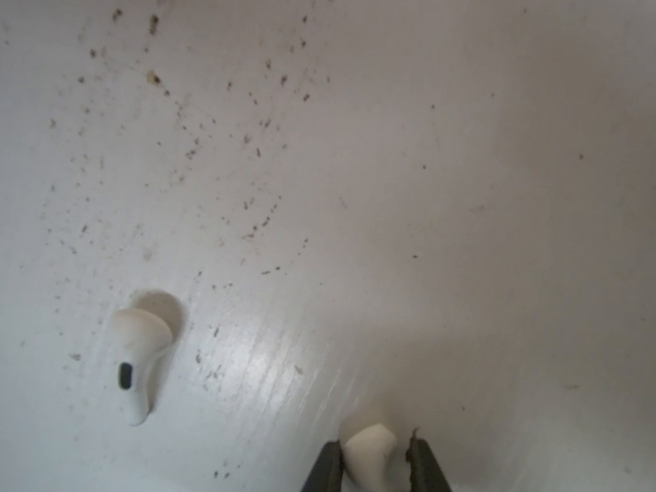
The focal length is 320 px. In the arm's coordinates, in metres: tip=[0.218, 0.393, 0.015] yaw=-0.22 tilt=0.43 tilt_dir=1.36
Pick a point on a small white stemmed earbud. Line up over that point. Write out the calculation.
Small white stemmed earbud: at (374, 474)
Going straight down, the gripper lands at: (371, 457)
Offset right in the image ≈ 0.001 m
Offset up in the image ≈ -0.005 m
Image right, in the arm's axes = (cos(yaw), sin(yaw)) = (cos(-0.22), sin(-0.22)) = (0.976, -0.218)
Image up, in the arm's axes = (-sin(yaw), cos(yaw)) = (0.218, 0.976)
Move = offset right × image right + offset up × image up = 0.001 × (0.976, -0.218) + (-0.005) × (0.218, 0.976) = (0.000, -0.005) m
Goal = tip + move = (0.218, 0.393) + (0.000, -0.005) = (0.218, 0.388) m
Length of the move = √(0.000² + (-0.005)²) = 0.005 m
Lined up before moving (within 0.02 m)? 0.005 < 0.02, so yes
